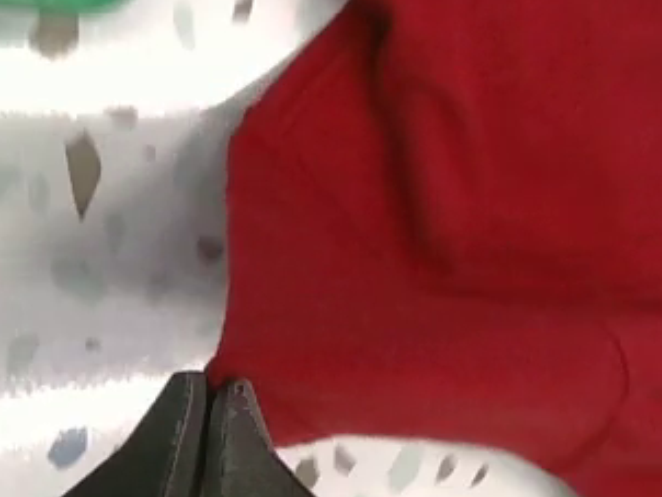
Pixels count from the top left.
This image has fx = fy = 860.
- lens-to-point (404, 220) distance: 33.4 cm
- red cloth position in the image: (595, 154)
